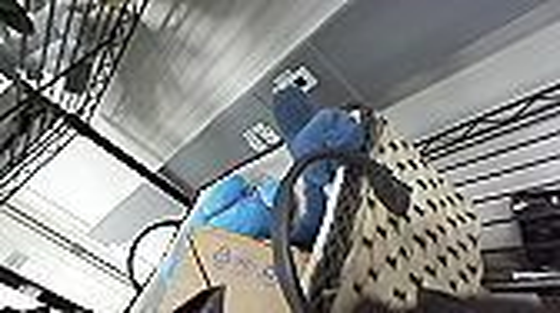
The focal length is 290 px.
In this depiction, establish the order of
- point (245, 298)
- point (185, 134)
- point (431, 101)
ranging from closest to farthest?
point (245, 298) < point (431, 101) < point (185, 134)

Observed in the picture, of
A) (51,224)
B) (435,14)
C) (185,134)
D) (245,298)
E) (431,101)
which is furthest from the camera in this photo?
(51,224)

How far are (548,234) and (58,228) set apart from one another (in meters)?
2.94

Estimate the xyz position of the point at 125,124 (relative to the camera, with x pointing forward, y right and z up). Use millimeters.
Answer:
(732, -371, 87)

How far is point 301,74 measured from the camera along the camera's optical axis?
41.4 cm

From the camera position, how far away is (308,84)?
41.9cm

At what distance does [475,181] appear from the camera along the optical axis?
51.4cm

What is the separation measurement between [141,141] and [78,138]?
0.22 metres

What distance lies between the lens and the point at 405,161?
247 millimetres

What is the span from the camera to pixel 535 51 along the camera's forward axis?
35.0 cm

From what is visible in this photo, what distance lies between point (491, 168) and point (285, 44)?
1.331 ft

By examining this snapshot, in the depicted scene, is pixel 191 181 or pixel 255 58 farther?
pixel 191 181

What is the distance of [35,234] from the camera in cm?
228.1

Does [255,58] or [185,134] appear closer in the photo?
[255,58]

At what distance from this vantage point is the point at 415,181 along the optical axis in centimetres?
24.5

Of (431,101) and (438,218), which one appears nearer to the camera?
(438,218)

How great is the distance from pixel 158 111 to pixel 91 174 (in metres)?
0.49

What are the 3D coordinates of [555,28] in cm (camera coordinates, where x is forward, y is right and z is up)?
(32.8, 32.2, 14.9)

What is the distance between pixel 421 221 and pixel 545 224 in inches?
15.04

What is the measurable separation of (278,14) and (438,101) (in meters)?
0.27

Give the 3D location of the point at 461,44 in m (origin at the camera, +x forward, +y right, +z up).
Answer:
(0.329, 0.216, 0.130)

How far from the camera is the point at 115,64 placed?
528 mm

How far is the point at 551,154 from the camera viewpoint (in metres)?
0.44
